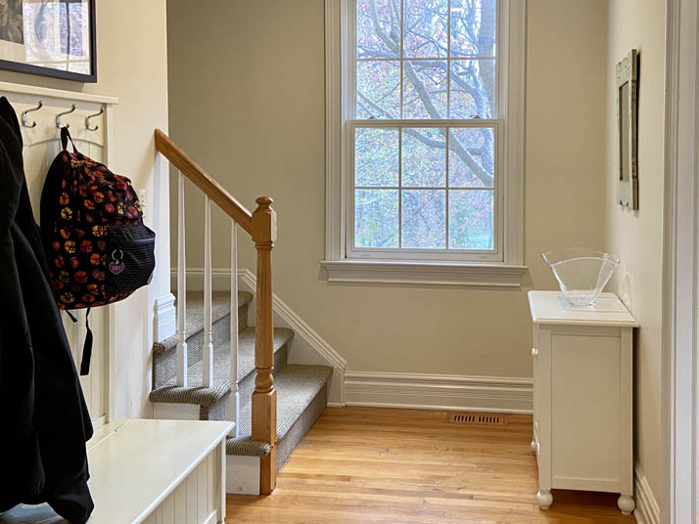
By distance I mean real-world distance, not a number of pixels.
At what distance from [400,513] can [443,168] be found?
199cm

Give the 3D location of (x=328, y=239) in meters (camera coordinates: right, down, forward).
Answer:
(-0.11, -0.13, 4.55)

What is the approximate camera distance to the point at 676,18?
2.47 metres

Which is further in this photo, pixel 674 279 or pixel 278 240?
pixel 278 240

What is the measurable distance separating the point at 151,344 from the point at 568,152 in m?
2.32

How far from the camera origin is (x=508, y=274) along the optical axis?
438 centimetres

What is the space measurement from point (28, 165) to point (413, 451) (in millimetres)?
2240

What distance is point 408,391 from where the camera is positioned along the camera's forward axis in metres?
4.56

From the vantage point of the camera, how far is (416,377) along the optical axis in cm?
454

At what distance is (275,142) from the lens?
15.0 feet

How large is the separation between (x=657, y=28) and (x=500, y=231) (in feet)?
5.90

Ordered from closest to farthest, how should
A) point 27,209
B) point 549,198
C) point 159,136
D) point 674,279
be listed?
point 27,209 → point 674,279 → point 159,136 → point 549,198

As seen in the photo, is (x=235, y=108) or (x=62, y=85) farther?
(x=235, y=108)

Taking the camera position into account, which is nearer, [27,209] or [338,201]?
[27,209]

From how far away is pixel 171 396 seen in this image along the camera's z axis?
3296 mm

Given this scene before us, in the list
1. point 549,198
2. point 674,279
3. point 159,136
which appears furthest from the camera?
point 549,198

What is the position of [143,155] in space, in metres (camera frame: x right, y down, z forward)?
(-0.79, -0.41, 3.26)

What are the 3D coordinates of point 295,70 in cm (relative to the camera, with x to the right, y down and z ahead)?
(-29, -103, 449)

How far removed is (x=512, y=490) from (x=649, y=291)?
1.04 m

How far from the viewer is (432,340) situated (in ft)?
14.8

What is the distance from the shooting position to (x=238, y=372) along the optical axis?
138 inches

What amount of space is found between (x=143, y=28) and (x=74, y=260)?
1243mm

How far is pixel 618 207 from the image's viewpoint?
3.75m
